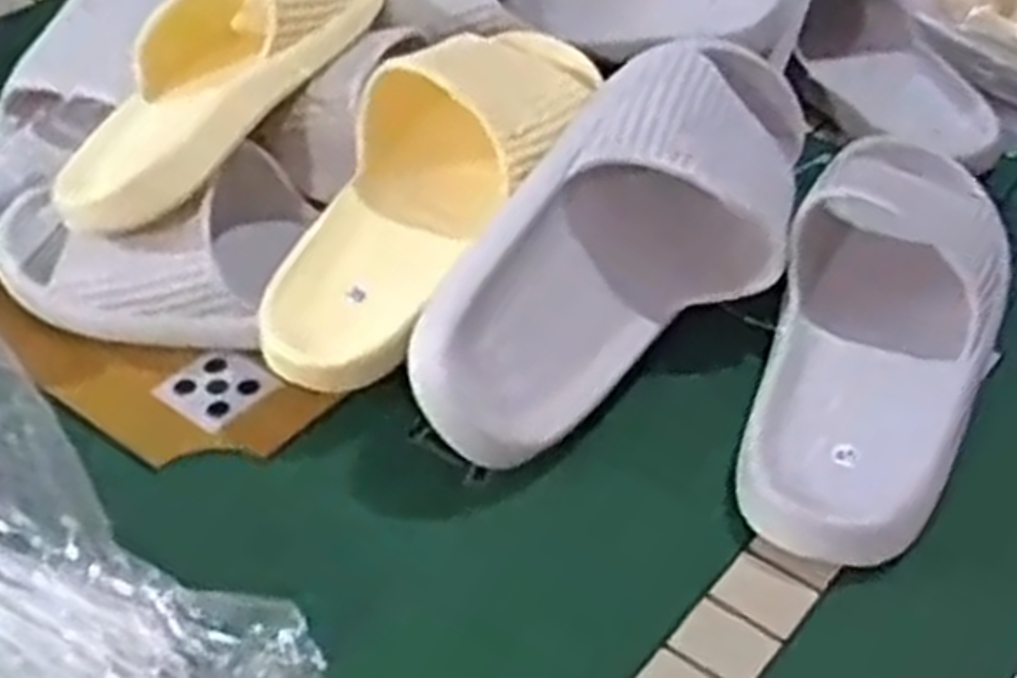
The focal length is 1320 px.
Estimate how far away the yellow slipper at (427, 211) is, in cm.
65.9
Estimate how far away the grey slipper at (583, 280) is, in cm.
65.2
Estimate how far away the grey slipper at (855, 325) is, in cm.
66.6
